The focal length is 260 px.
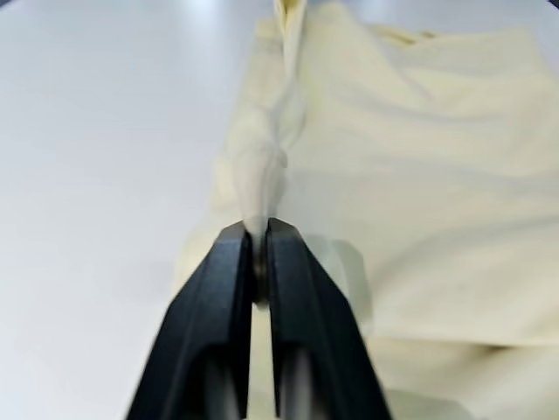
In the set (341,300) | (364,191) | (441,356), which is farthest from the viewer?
(364,191)

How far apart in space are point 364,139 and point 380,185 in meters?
0.038

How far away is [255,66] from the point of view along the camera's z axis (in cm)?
22.8

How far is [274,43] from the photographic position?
251mm

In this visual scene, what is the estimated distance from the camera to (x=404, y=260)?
0.388 feet

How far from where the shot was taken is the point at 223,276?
0.065m

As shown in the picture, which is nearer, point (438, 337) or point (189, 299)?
point (189, 299)

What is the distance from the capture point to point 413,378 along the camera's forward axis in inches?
3.92

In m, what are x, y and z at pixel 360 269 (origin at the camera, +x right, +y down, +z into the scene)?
(0.037, 0.021, 0.118)

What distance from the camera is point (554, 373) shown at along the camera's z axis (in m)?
0.090

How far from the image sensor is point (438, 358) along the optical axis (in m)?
0.101

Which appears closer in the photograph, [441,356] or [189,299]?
[189,299]

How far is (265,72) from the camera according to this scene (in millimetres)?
220

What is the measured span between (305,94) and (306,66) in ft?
0.100

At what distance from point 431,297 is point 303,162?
95 mm

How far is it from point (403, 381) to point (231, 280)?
3.26 inches

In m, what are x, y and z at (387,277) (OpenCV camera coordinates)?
(0.047, 0.024, 0.113)

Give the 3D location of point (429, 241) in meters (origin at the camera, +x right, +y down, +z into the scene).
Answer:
(0.071, 0.010, 0.123)

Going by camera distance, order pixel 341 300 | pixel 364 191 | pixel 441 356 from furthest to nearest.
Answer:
pixel 364 191 > pixel 441 356 > pixel 341 300

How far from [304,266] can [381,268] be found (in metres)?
0.064

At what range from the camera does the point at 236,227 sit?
3.32 inches

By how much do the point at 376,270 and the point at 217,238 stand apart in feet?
0.242
